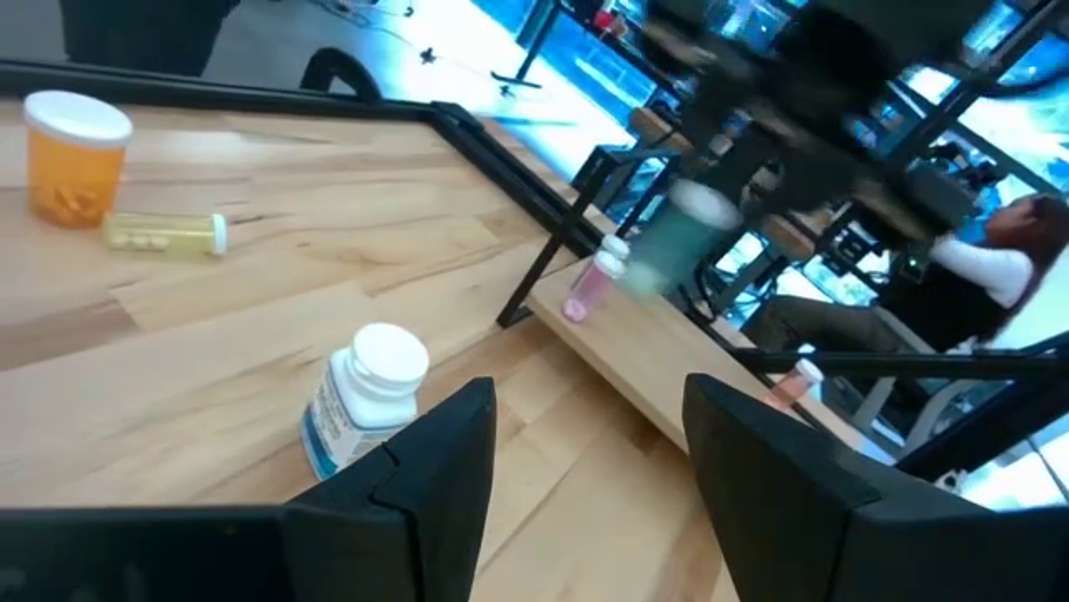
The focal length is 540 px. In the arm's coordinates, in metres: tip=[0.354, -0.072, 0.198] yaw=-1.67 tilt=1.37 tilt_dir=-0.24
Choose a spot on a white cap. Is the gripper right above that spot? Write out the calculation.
White cap: at (75, 117)
Where the gripper would land: below the picture
Gap right in the picture ≈ -0.220 m
Gap up in the picture ≈ 0.219 m
Picture right, in the arm's axes = (cos(yaw), sin(yaw)) = (cos(-1.67), sin(-1.67)) = (-0.099, -0.995)
Picture up, in the arm's axes = (-sin(yaw), cos(yaw)) = (0.995, -0.099)
Move = gap right * picture right + gap up * picture up = -0.220 * (-0.099, -0.995) + 0.219 * (0.995, -0.099) = (0.240, 0.197) m
Goal = tip + move = (0.354, -0.072) + (0.240, 0.197) = (0.594, 0.125) m
Length of the move = sqrt(0.240^2 + 0.197^2) = 0.310 m
Lined up (within 0.02 m)? 0.310 >= 0.02, so no
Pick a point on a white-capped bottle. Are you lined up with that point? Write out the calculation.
White-capped bottle: at (361, 408)
Where the gripper would land: below the picture
Gap right in the picture ≈ -0.019 m
Gap up in the picture ≈ 0.111 m
Picture right, in the arm's axes = (cos(yaw), sin(yaw)) = (cos(-1.67), sin(-1.67)) = (-0.099, -0.995)
Picture up, in the arm's axes = (-sin(yaw), cos(yaw)) = (0.995, -0.099)
Move = gap right * picture right + gap up * picture up = -0.019 * (-0.099, -0.995) + 0.111 * (0.995, -0.099) = (0.112, 0.008) m
Goal = tip + move = (0.354, -0.072) + (0.112, 0.008) = (0.466, -0.064) m
Length of the move = sqrt(0.112^2 + 0.008^2) = 0.112 m
Lined up (within 0.02 m)? 0.112 >= 0.02, so no
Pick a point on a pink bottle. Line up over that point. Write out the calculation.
Pink bottle: at (585, 298)
Where the gripper would land: below the picture
Gap right in the picture ≈ 0.120 m
Gap up in the picture ≈ 0.308 m
Picture right, in the arm's axes = (cos(yaw), sin(yaw)) = (cos(-1.67), sin(-1.67)) = (-0.099, -0.995)
Picture up, in the arm's axes = (-sin(yaw), cos(yaw)) = (0.995, -0.099)
Move = gap right * picture right + gap up * picture up = 0.120 * (-0.099, -0.995) + 0.308 * (0.995, -0.099) = (0.295, -0.150) m
Goal = tip + move = (0.354, -0.072) + (0.295, -0.150) = (0.649, -0.222) m
Length of the move = sqrt(0.295^2 + (-0.150)^2) = 0.331 m
Lined up to begin with (within 0.02 m)? 0.331 >= 0.02, so no
